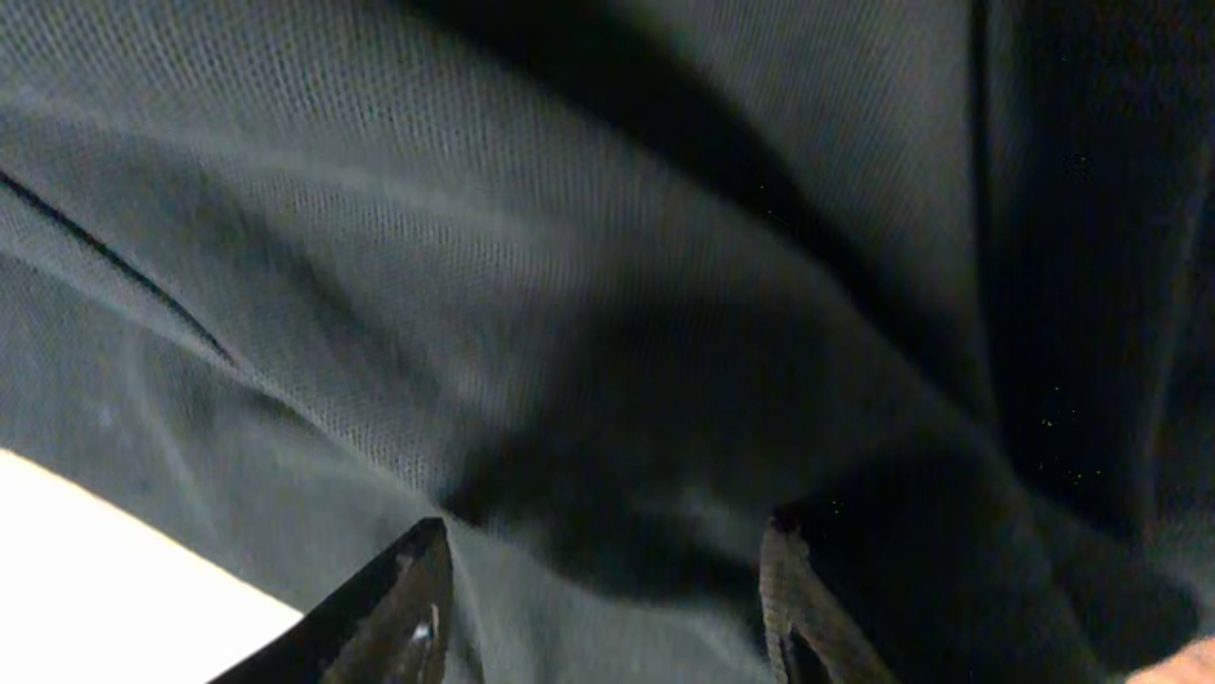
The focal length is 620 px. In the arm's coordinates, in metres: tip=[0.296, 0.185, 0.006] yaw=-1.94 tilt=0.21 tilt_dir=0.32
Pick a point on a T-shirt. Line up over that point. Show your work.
T-shirt: pixel (568, 247)
Spot straight below the gripper: (606, 538)
Gap right in the picture ≈ -0.005 m
Gap up in the picture ≈ 0.049 m
Picture right, in the arm's axes = (cos(yaw), sin(yaw)) = (cos(-1.94), sin(-1.94)) = (-0.361, -0.933)
Picture up, in the arm's axes = (-sin(yaw), cos(yaw)) = (0.933, -0.361)
Move = gap right × picture right + gap up × picture up = -0.005 × (-0.361, -0.933) + 0.049 × (0.933, -0.361) = (0.048, -0.013) m
Goal = tip + move = (0.296, 0.185) + (0.048, -0.013) = (0.344, 0.172) m
Length of the move = √(0.048² + (-0.013)²) = 0.050 m
Lined up before the move (within 0.02 m)? 0.050 ≥ 0.02, so no
